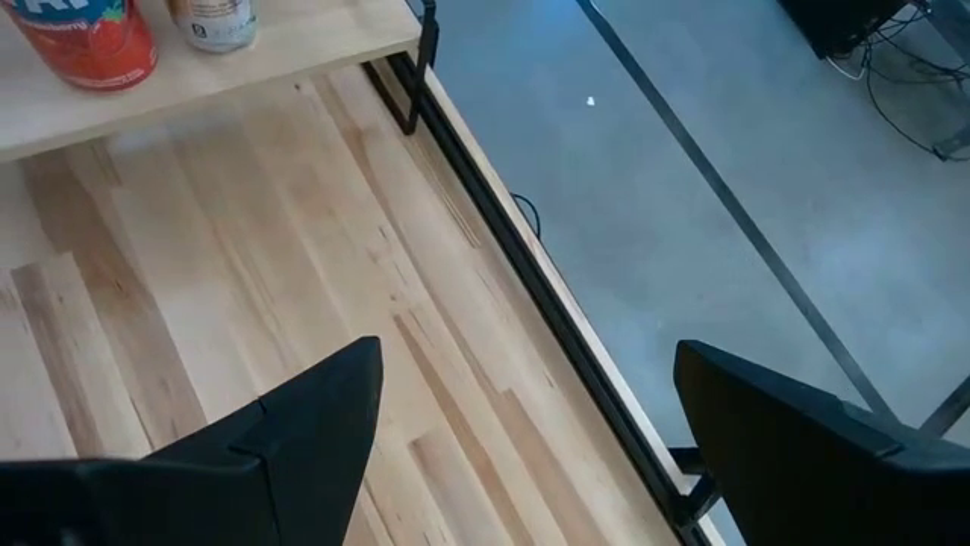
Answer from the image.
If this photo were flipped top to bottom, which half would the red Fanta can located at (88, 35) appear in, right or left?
left

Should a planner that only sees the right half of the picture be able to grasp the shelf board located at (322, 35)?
no

